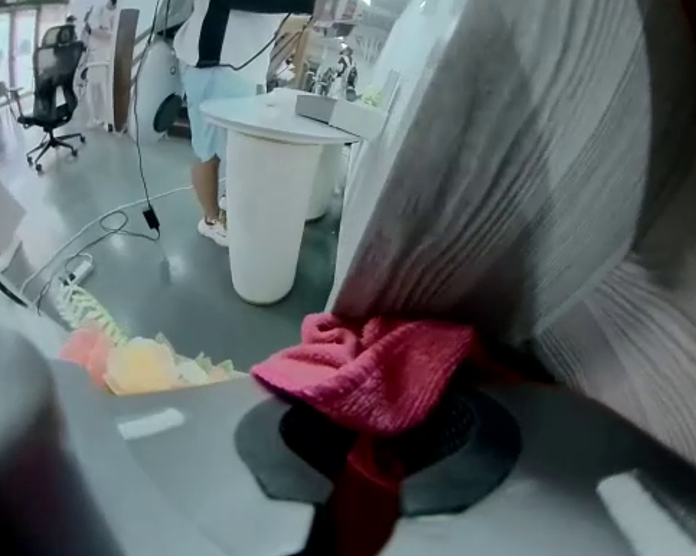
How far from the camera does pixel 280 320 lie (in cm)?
93.5

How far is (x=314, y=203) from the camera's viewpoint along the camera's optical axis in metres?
1.448

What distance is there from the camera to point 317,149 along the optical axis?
0.544m

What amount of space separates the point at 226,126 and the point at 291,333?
2.492 feet

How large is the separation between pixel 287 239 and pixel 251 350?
1.453 feet

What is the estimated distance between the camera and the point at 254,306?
37.17 inches

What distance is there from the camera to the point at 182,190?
1.266 m

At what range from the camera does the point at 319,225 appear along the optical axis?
145.1cm

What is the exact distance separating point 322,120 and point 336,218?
40.33 inches

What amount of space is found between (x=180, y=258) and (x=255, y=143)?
0.809m

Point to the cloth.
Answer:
(369, 372)

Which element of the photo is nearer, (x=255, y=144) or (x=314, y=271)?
(x=255, y=144)

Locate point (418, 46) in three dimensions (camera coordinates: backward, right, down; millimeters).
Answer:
(-521, 238, -872)

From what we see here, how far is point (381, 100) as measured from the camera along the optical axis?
2.300 feet

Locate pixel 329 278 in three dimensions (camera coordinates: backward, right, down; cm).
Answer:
(-116.8, -9.9, 0.5)

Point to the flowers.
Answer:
(136, 366)

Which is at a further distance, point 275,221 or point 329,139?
point 275,221

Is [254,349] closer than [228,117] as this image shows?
No

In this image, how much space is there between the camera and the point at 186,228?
109.2 centimetres
